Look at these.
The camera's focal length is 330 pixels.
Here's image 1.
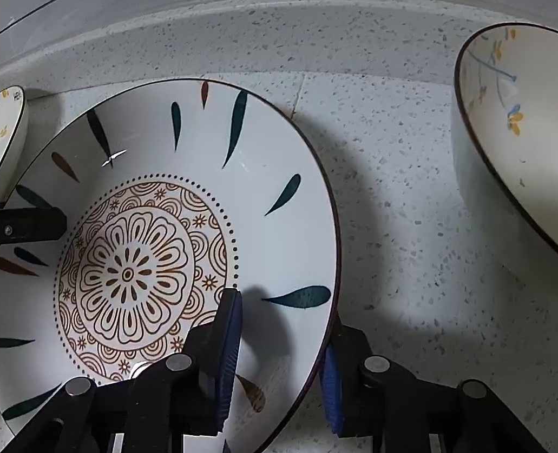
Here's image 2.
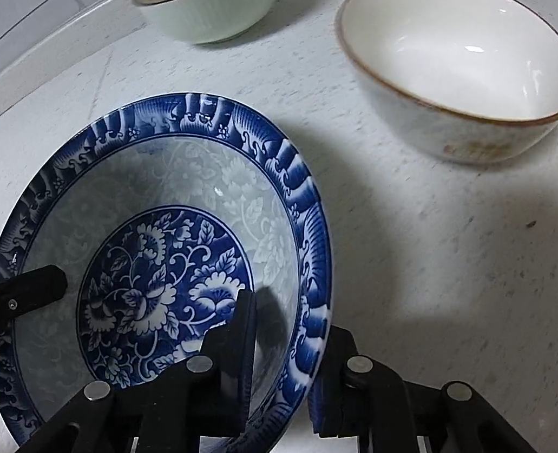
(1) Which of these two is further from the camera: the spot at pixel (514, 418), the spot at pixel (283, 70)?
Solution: I'd go with the spot at pixel (283, 70).
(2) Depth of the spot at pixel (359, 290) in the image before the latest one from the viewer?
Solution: Depth: 12.6 centimetres.
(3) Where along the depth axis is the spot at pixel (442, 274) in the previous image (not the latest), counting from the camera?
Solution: I'd say 12.1 centimetres.
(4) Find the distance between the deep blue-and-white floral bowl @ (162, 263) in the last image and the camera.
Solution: It's 15.6 centimetres away.
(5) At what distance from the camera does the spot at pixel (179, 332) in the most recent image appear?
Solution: The depth is 14.3 centimetres.
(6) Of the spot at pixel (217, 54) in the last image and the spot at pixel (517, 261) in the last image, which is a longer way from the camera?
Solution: That's the spot at pixel (217, 54) in the last image.
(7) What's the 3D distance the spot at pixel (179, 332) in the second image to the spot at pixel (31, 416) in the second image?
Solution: 9.2 centimetres or so.
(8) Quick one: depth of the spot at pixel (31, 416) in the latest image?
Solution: That's 10.4 centimetres.
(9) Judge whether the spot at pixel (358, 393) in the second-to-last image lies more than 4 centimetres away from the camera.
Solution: yes
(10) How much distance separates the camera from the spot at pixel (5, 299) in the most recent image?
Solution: The depth is 11.7 centimetres.
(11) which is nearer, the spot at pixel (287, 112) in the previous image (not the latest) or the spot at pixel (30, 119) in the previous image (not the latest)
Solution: The spot at pixel (287, 112) in the previous image (not the latest) sits closer.
